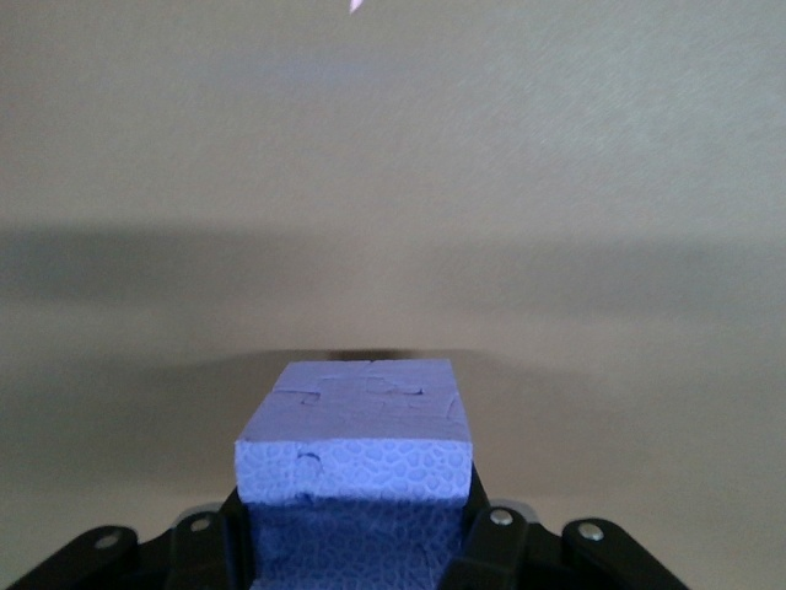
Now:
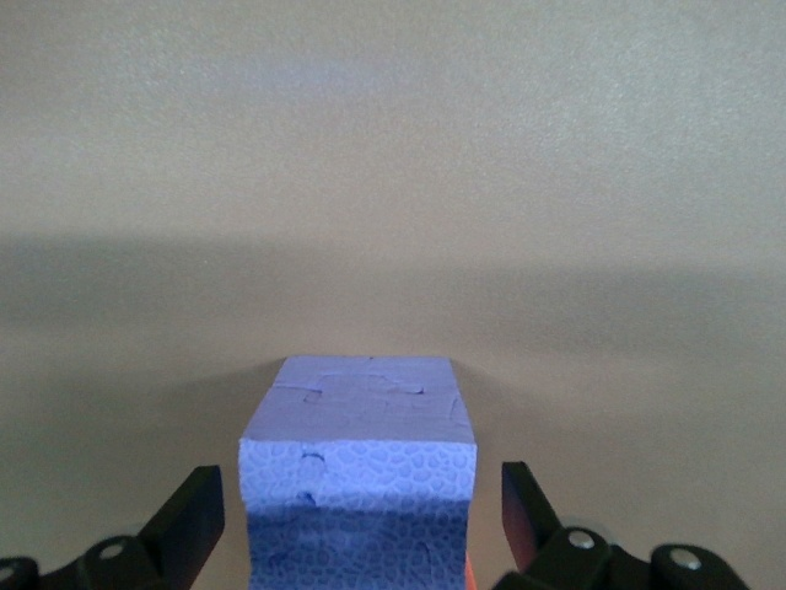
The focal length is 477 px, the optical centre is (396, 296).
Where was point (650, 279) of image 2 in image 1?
[511, 407]
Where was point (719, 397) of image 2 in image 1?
[577, 494]
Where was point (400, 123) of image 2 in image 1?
[298, 299]
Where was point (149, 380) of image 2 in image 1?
[112, 494]
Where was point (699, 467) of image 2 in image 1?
hidden
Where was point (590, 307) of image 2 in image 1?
hidden
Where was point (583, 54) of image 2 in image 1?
[441, 242]
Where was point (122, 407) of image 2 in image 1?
[91, 515]
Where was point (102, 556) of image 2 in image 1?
on the gripper
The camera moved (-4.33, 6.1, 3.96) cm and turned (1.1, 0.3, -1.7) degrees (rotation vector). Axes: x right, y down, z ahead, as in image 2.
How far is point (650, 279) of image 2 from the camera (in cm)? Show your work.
Match in image 1: (511, 407)
Lens distortion: small
Without the rotation = (511, 407) rotated by (-1.1, -0.3, 1.7) degrees = (505, 420)
Parallax in x = 505 - 650 = -145 px
Pixels from centre = 505 - 396 = 109 px
Depth = (focal length * move right - pixels from centre * move ahead) / parallax = (477 * (-4.33) - 109 * 3.96) / (-145) = (-2065.41 - 431.64) / (-145) = -2497.05 / (-145) = 17.2 cm
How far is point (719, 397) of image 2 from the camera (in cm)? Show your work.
Match in image 1: (577, 494)
Lens distortion: small
Without the rotation = (577, 494) rotated by (-1.1, -0.3, 1.7) degrees = (570, 510)
Parallax in x = 570 - 719 = -149 px
Pixels from centre = 570 - 396 = 174 px
Depth = (focal length * move right - pixels from centre * move ahead) / parallax = (477 * (-4.33) - 174 * 3.96) / (-149) = (-2065.41 - 689.04) / (-149) = -2754.45 / (-149) = 18.5 cm
